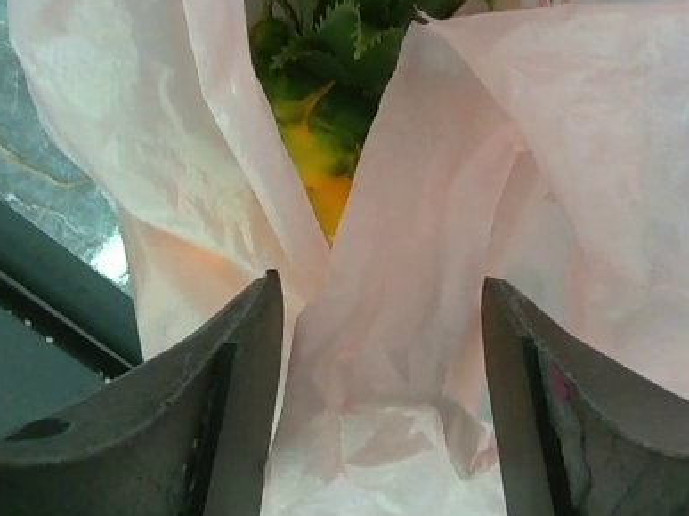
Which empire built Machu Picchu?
The Inca Empire
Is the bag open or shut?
Open at the top
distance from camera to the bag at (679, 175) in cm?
15.0 centimeters
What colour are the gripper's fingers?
Black
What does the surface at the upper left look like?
It is a shiny, grey-green surface with a marble-like pattern.
